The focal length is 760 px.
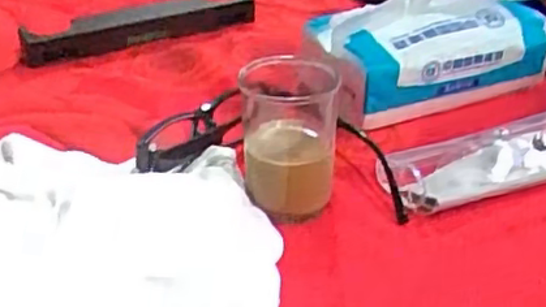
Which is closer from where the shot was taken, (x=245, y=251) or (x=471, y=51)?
(x=245, y=251)

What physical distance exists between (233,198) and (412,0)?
0.607 feet

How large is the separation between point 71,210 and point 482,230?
212 mm

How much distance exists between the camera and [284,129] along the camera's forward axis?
1.385 ft

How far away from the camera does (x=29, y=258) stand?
0.36 metres

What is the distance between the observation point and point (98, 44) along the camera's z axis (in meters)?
0.60

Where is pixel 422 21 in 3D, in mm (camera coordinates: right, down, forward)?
(100, -88, 498)

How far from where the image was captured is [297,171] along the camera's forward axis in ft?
1.29

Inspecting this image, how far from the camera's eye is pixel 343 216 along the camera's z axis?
420mm

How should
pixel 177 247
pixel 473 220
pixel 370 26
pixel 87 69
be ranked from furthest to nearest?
pixel 87 69 > pixel 370 26 > pixel 473 220 > pixel 177 247

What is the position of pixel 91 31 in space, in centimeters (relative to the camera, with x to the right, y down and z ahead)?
(-14.4, -9.7, 60.3)

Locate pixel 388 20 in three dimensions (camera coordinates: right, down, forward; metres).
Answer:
(0.075, -0.086, 0.486)

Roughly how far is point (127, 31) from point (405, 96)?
0.794 feet

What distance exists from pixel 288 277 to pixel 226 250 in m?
0.03

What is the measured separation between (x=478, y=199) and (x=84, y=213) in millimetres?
211

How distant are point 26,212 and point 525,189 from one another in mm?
271

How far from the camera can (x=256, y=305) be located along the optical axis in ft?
1.14

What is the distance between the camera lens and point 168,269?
34.0cm

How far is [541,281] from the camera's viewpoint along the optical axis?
369 mm

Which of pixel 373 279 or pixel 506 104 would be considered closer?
pixel 373 279

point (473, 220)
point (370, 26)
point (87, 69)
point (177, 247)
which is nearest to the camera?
point (177, 247)

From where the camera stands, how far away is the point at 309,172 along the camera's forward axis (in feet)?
1.29

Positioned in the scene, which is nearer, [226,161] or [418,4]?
[226,161]
